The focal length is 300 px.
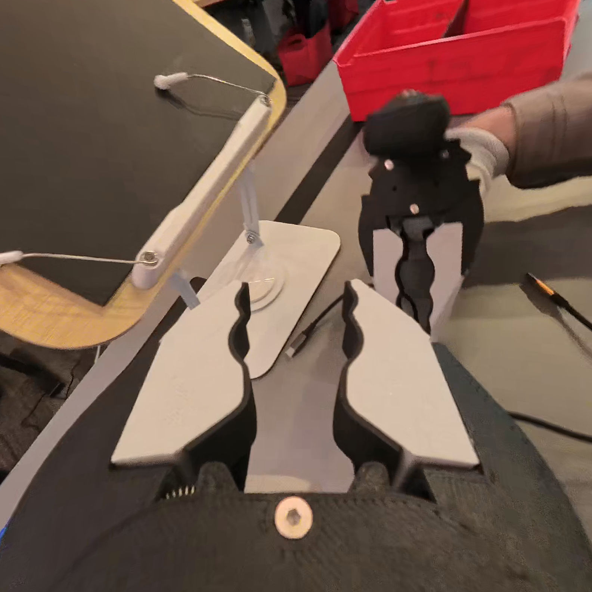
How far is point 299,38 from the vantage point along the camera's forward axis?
228.2 centimetres

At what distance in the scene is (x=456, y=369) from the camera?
81mm

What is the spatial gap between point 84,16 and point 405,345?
0.365 metres

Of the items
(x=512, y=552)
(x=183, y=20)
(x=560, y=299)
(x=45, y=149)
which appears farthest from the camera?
(x=183, y=20)

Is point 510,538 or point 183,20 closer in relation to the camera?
point 510,538

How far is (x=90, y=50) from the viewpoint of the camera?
0.253 m

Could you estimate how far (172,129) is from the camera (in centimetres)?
25.9

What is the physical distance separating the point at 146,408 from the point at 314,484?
0.236 meters

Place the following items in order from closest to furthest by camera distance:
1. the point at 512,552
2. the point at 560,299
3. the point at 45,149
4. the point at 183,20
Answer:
the point at 512,552 < the point at 45,149 < the point at 560,299 < the point at 183,20

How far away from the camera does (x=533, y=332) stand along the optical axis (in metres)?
0.267

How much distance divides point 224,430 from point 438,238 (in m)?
0.227

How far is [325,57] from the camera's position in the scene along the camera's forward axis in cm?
246.1

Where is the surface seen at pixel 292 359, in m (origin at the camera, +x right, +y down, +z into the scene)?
(-0.004, 0.073, 0.329)

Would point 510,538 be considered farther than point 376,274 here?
No

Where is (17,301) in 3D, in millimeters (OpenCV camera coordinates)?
(-172, 4, 186)

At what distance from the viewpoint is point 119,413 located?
0.225 ft

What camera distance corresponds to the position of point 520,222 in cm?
33.4

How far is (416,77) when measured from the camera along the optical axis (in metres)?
0.448

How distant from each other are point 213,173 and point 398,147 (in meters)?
0.141

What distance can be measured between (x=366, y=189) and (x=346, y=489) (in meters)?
0.378

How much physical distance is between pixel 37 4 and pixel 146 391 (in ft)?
1.152

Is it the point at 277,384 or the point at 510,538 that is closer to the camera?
the point at 510,538

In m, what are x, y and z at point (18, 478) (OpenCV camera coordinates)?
(-0.342, 0.227, 0.359)
